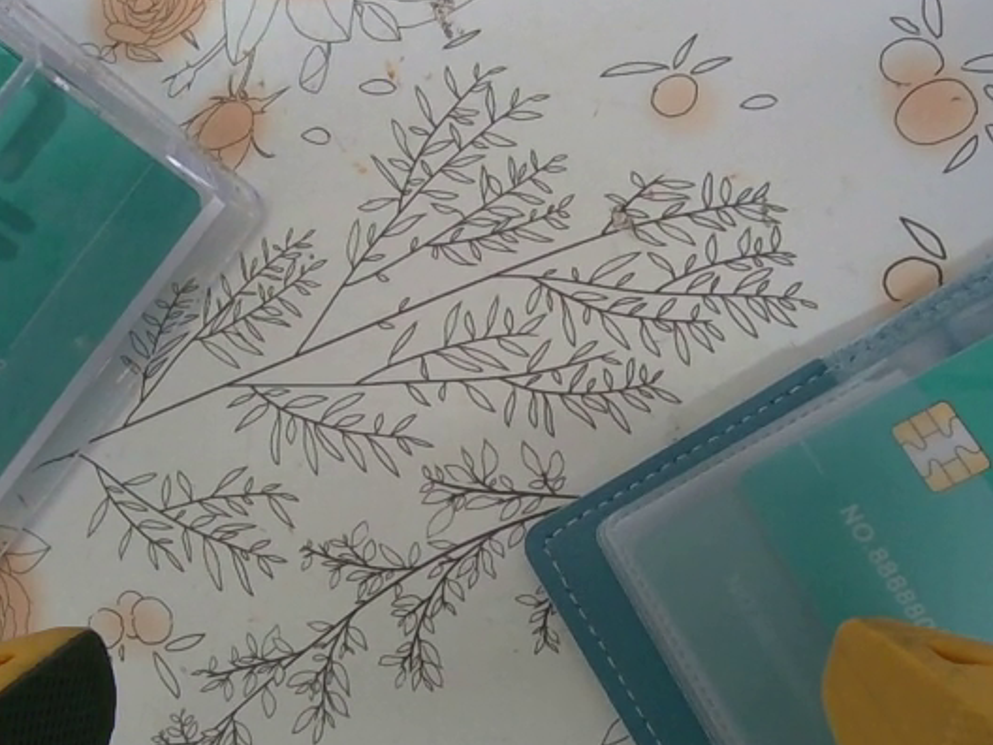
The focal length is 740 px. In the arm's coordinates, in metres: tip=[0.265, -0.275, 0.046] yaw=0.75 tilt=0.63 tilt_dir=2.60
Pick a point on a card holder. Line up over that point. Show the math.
Card holder: at (666, 574)
Going straight down, the gripper lands at: (509, 616)
Offset right in the picture ≈ 0.027 m
Offset up in the picture ≈ 0.008 m
Picture right, in the arm's axes = (cos(yaw), sin(yaw)) = (cos(0.75), sin(0.75)) = (0.732, 0.682)
Picture up, in the arm's axes = (-sin(yaw), cos(yaw)) = (-0.682, 0.732)
Move = offset right × picture right + offset up × picture up = 0.027 × (0.732, 0.682) + 0.008 × (-0.682, 0.732) = (0.014, 0.024) m
Goal = tip + move = (0.265, -0.275) + (0.014, 0.024) = (0.279, -0.251) m
Distance to move = √(0.014² + 0.024²) = 0.028 m
Lined up before moving (within 0.02 m)? 0.028 ≥ 0.02, so no
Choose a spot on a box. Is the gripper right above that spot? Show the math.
Box: at (8, 253)
Going straight down, the gripper lands at: (509, 616)
Offset right in the picture ≈ -0.082 m
Offset up in the picture ≈ 0.064 m
Picture right, in the arm's axes = (cos(yaw), sin(yaw)) = (cos(0.75), sin(0.75)) = (0.732, 0.682)
Picture up, in the arm's axes = (-sin(yaw), cos(yaw)) = (-0.682, 0.732)
Move = offset right × picture right + offset up × picture up = -0.082 × (0.732, 0.682) + 0.064 × (-0.682, 0.732) = (-0.104, -0.009) m
Goal = tip + move = (0.265, -0.275) + (-0.104, -0.009) = (0.161, -0.284) m
Distance to move = √((-0.104)² + (-0.009)²) = 0.104 m
Lined up (within 0.02 m)? 0.104 ≥ 0.02, so no
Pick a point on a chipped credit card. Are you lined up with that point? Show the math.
Chipped credit card: at (965, 482)
Going straight down, the gripper lands at: (509, 616)
Offset right in the picture ≈ 0.071 m
Offset up in the picture ≈ 0.022 m
Picture right, in the arm's axes = (cos(yaw), sin(yaw)) = (cos(0.75), sin(0.75)) = (0.732, 0.682)
Picture up, in the arm's axes = (-sin(yaw), cos(yaw)) = (-0.682, 0.732)
Move = offset right × picture right + offset up × picture up = 0.071 × (0.732, 0.682) + 0.022 × (-0.682, 0.732) = (0.037, 0.065) m
Goal = tip + move = (0.265, -0.275) + (0.037, 0.065) = (0.302, -0.210) m
Distance to move = √(0.037² + 0.065²) = 0.075 m
Lined up (within 0.02 m)? 0.075 ≥ 0.02, so no
